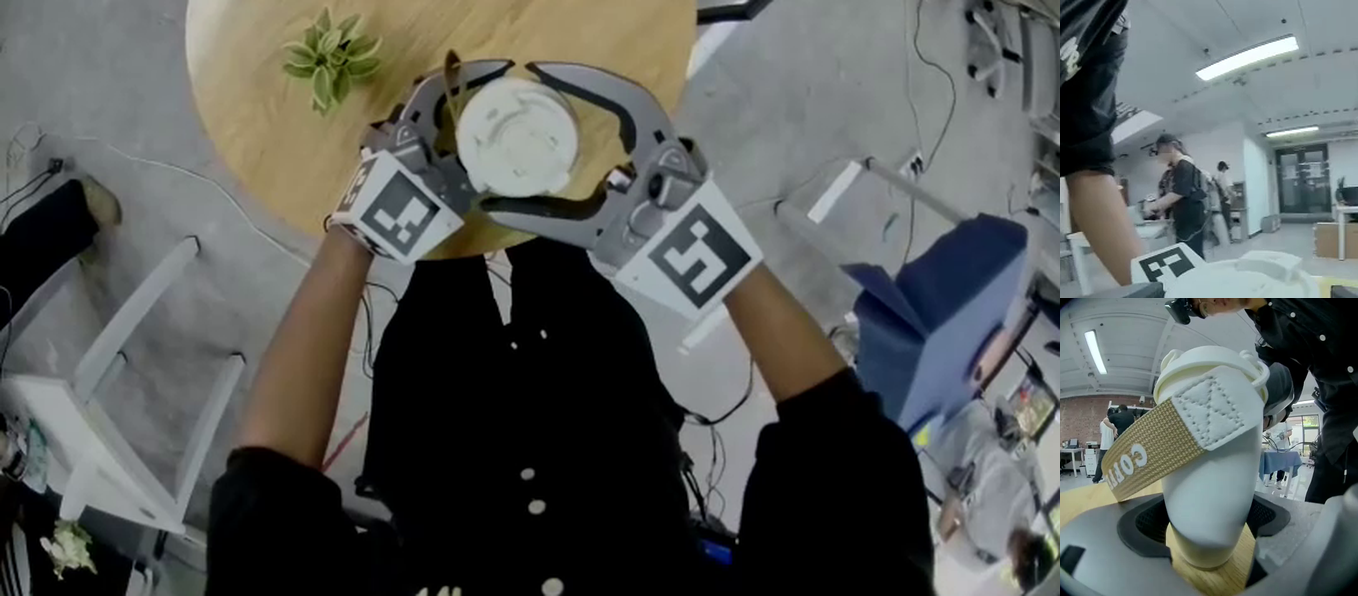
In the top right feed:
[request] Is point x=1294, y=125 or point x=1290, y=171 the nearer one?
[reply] Going with point x=1294, y=125.
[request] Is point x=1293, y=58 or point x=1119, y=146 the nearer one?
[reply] Going with point x=1293, y=58.
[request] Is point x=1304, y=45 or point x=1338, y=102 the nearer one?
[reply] Going with point x=1304, y=45.
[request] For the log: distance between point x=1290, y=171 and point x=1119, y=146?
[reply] That's roughly 5.57 m.
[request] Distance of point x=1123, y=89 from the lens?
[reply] Point x=1123, y=89 sits about 3.22 m away.
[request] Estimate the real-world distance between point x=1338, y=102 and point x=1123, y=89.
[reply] My estimate is 4.19 m.
